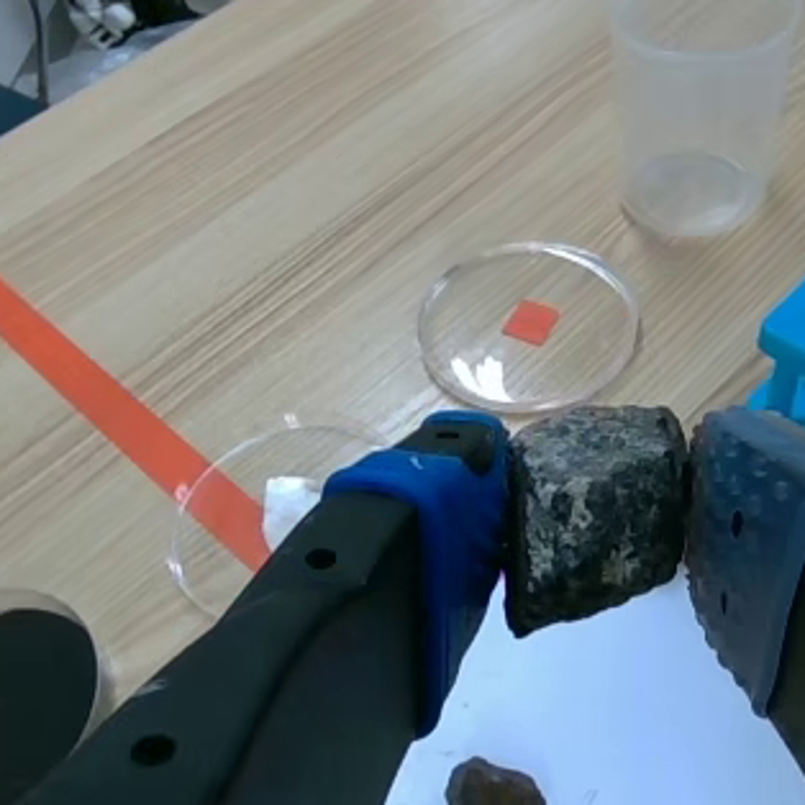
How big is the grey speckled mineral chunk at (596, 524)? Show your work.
Physical size ~ 2.9 cm
Edge pixels: (596, 408), (596, 611)
Apparent size = 611 - 408 = 203 px
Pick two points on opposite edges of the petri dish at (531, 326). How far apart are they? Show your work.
Physical size ~ 9.3 cm
Edge pixels: (419, 328), (639, 328)
Apparent size = 639 - 419 = 220 px
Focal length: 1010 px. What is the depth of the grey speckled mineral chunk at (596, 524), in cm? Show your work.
Depth = focal length * physical size / apparent size = 1010 * 2.9 / 203 = 14.4 cm
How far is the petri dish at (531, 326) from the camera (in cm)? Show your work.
Depth = focal length * physical size / apparent size = 1010 * 9.3 / 220 = 42.7 cm
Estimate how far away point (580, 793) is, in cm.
30.9
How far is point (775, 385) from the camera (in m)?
0.354
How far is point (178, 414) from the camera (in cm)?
41.0
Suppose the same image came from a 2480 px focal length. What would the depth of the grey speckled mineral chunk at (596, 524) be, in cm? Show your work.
Depth = focal length * physical size / apparent size = 2480 * 2.9 / 203 = 35.4 cm
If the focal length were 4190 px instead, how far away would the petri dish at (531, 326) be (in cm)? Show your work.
Depth = focal length * physical size / apparent size = 4190 * 9.3 / 220 = 177.1 cm
